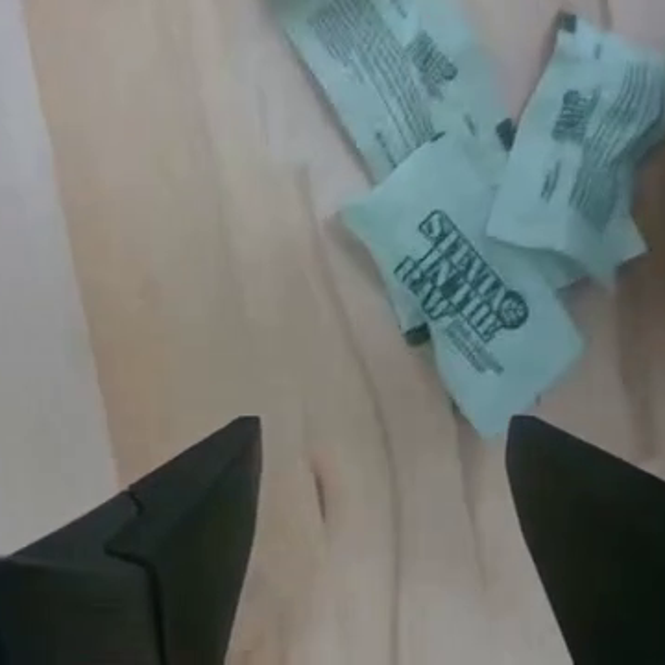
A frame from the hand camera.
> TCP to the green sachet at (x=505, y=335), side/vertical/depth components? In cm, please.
right: 3.0cm; up: 0.7cm; forward: 3.3cm
